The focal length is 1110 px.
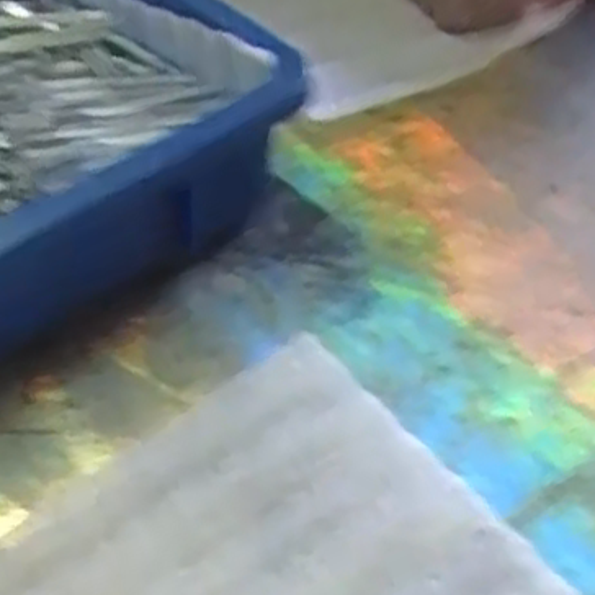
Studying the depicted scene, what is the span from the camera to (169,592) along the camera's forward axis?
373mm

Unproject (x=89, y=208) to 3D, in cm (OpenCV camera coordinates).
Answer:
(-7.5, -3.2, 39.5)

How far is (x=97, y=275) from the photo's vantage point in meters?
0.425

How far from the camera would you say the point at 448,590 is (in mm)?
374

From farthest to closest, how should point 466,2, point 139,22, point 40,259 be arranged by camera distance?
point 466,2 → point 139,22 → point 40,259

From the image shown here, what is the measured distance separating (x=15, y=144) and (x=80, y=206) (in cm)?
7.1

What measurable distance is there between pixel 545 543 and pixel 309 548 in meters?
0.081

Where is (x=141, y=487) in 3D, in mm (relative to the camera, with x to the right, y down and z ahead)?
(-57, 69, 402)

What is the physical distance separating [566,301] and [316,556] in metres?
0.166

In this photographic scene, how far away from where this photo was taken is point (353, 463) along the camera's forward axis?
0.409 m

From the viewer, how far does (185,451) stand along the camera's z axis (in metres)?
0.412

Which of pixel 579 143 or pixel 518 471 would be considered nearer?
pixel 518 471

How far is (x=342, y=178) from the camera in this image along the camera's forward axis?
0.524m

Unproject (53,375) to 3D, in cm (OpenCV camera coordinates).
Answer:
(-9.7, 3.1, 43.6)

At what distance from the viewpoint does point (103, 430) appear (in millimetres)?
422

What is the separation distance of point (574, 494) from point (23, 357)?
21.4cm

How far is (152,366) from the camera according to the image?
440 millimetres

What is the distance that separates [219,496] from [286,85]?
0.523ft

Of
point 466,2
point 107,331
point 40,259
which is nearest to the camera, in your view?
point 40,259

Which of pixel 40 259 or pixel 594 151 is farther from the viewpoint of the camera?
pixel 594 151

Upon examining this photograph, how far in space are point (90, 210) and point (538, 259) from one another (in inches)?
8.01

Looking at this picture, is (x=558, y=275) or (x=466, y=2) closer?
(x=558, y=275)

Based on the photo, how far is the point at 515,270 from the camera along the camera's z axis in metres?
0.483
